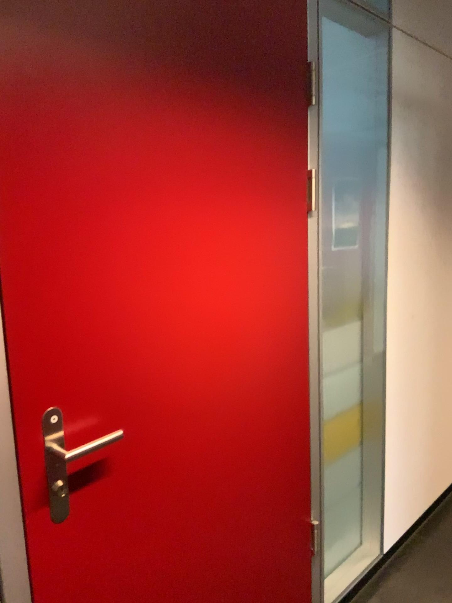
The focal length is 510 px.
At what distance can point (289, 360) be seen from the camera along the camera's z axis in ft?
5.02

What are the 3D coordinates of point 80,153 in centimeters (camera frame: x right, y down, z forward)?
(-28, -27, 97)

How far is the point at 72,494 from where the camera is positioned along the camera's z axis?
1.02 meters

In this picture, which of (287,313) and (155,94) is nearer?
(155,94)

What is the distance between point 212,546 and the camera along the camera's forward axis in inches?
52.8

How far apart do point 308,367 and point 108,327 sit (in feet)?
2.56

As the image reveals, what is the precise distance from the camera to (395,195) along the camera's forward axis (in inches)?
82.2

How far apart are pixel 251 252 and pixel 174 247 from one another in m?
0.27

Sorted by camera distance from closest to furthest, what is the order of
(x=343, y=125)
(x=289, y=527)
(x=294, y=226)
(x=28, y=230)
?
(x=28, y=230), (x=294, y=226), (x=289, y=527), (x=343, y=125)

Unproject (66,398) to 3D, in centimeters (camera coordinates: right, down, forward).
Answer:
(-31, 20, 100)

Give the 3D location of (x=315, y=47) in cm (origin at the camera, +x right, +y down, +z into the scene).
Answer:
(27, -74, 150)

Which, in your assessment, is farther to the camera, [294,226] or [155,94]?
[294,226]

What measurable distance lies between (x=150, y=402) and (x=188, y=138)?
61cm

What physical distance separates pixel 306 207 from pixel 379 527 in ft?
4.66

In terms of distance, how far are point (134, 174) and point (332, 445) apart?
137cm

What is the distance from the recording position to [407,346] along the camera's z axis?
216 cm

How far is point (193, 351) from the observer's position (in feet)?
4.06

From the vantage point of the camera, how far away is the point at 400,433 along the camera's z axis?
88.3 inches

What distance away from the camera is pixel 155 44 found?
42.4 inches

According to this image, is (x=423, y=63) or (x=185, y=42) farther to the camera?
(x=423, y=63)

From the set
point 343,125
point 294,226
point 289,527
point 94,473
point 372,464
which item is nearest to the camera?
point 94,473

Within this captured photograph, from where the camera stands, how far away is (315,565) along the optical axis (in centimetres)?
174

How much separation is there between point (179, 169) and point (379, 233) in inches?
41.6
